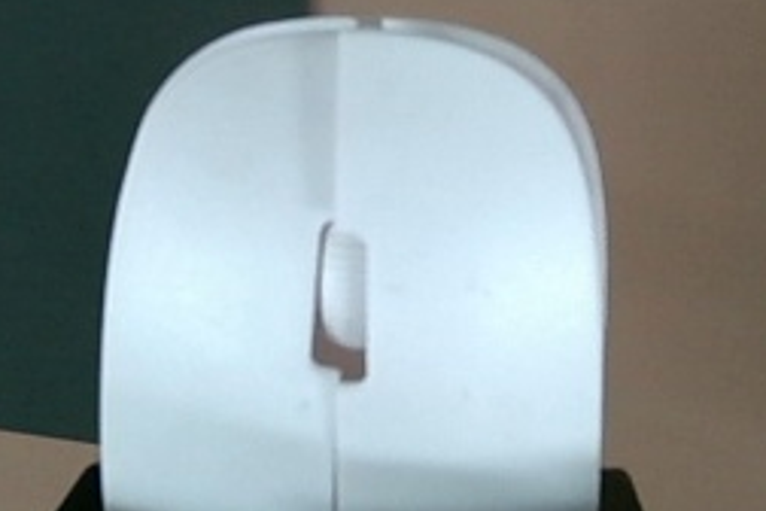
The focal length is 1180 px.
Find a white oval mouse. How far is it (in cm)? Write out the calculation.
Position in the image: (363, 293)
Edge pixels: (101, 425), (600, 425)
Size in pixels = 600 - 101 = 499 px
Physical size ~ 5.9 cm
Depth = focal length * physical size / size in pixels = 1180 * 5.9 / 499 = 14.0 cm
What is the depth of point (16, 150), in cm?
32.5
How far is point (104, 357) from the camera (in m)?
0.140
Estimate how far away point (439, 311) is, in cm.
13.5
